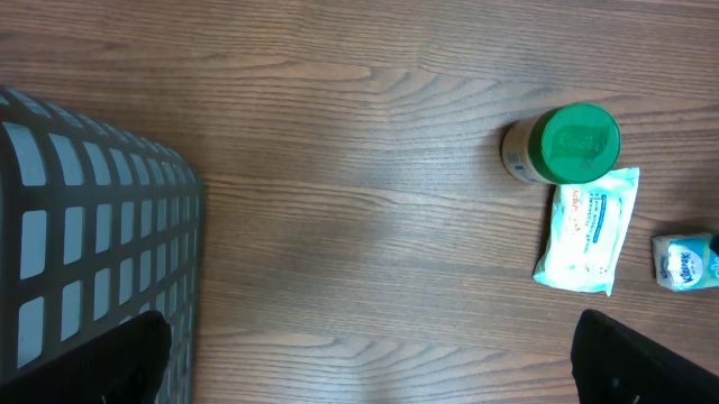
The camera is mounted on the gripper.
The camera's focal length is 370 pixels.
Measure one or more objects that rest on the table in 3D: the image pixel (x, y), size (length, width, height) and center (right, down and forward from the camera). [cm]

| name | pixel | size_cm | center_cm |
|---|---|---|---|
| jar with green lid | [576, 143] | [6.9, 6.1, 8.6] | [17.5, -4.9, 33.3] |

